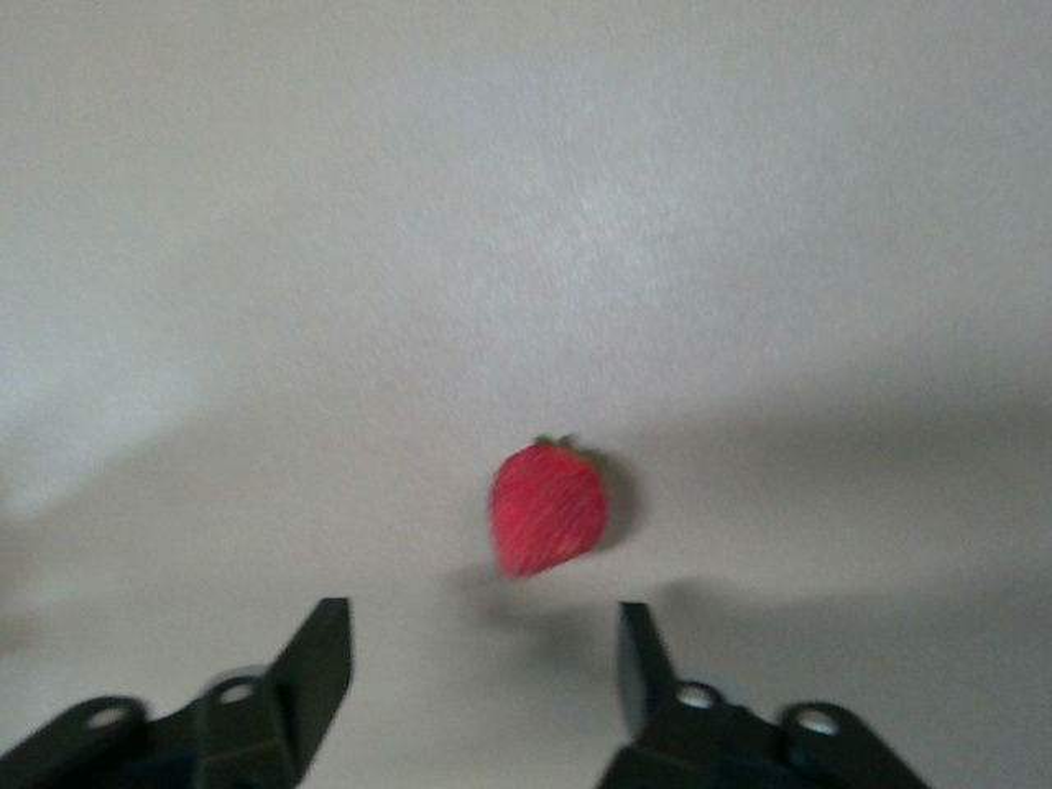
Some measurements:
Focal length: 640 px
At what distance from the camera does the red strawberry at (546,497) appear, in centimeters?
About 17.1cm
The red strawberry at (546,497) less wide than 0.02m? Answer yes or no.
No
